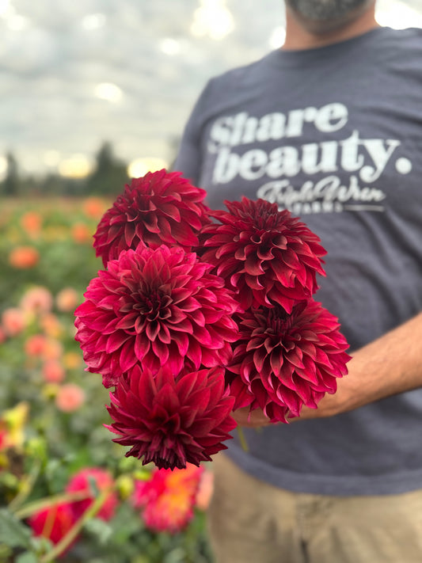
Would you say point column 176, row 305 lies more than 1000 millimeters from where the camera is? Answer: nope
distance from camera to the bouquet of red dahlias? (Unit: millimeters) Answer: 587
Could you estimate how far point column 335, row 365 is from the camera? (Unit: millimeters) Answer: 627
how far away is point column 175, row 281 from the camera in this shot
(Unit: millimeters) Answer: 592
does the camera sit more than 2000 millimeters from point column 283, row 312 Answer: nope
